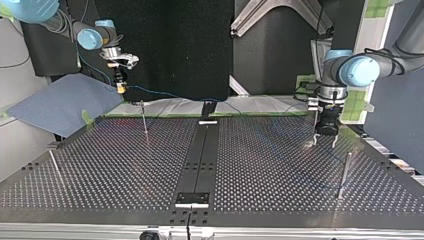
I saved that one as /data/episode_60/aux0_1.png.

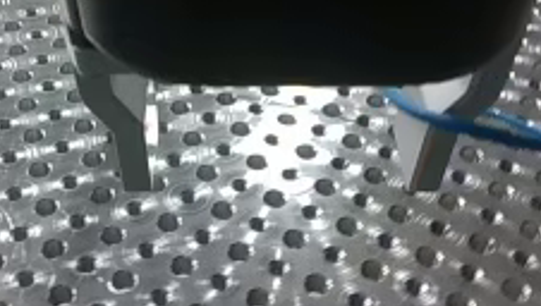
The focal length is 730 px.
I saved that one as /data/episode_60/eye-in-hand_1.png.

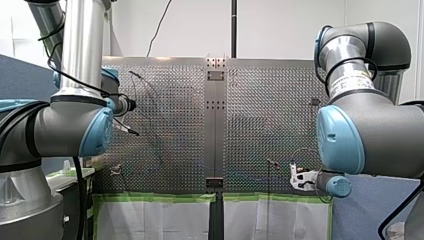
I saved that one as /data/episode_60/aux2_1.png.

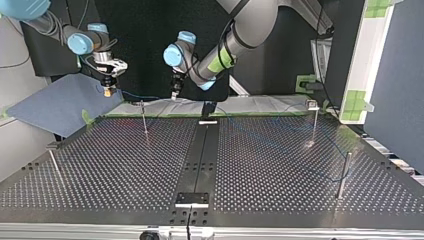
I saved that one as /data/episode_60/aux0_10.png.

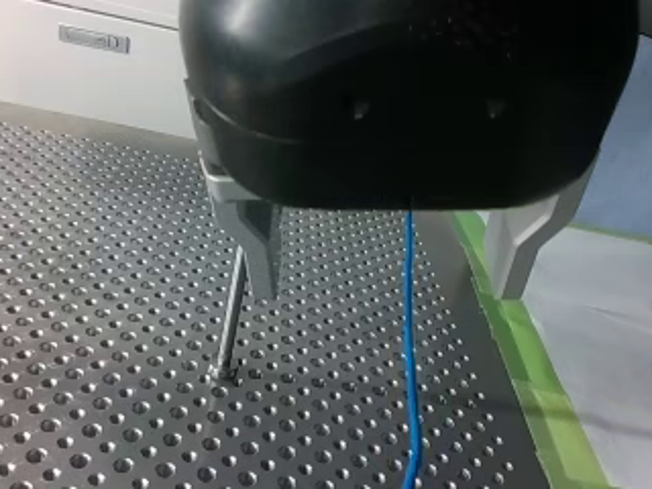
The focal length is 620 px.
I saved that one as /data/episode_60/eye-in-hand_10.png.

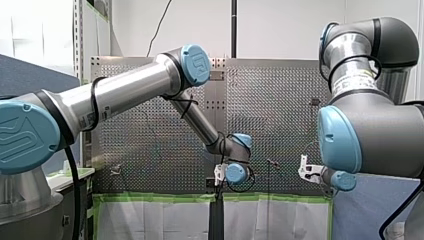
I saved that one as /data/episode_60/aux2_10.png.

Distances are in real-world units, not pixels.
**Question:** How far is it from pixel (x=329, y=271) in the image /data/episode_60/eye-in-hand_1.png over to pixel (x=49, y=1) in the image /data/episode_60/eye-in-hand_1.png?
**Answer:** 0.206 metres

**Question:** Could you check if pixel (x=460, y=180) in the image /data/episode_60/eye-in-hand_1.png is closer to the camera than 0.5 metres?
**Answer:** yes

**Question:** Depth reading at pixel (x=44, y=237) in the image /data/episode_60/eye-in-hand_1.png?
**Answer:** 0.247 metres

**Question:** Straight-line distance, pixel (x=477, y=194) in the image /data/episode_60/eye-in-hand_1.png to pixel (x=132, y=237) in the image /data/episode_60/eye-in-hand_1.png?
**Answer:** 0.126 metres

